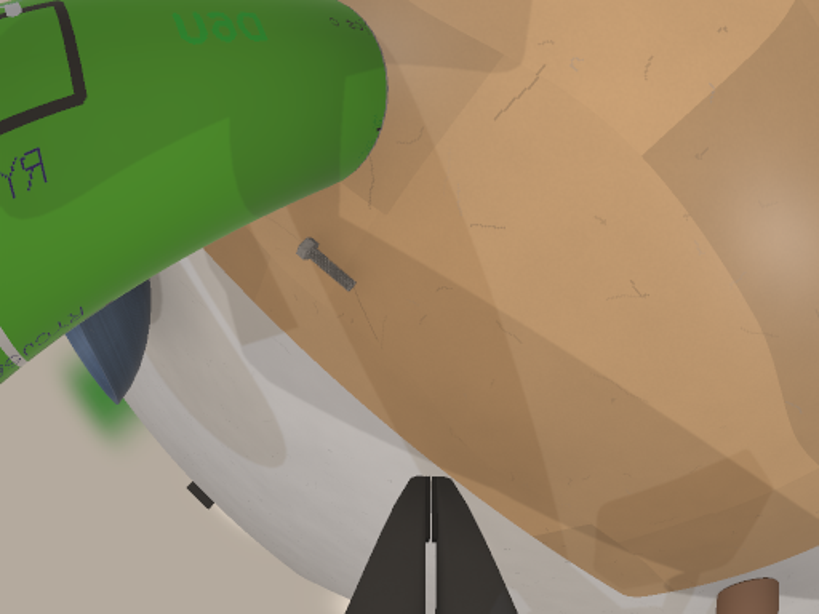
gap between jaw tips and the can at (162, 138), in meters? Around 0.132 m to the can at (162, 138).
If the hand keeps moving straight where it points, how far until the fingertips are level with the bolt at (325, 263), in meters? Roughly 0.019 m ahead of the tips.
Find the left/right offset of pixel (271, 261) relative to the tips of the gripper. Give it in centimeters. Best guess: 5.9 cm left.
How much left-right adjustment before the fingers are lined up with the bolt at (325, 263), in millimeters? About 34 mm left, I think.
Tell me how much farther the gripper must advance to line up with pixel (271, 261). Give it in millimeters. Estimated 36 mm.
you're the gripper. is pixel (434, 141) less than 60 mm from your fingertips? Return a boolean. False
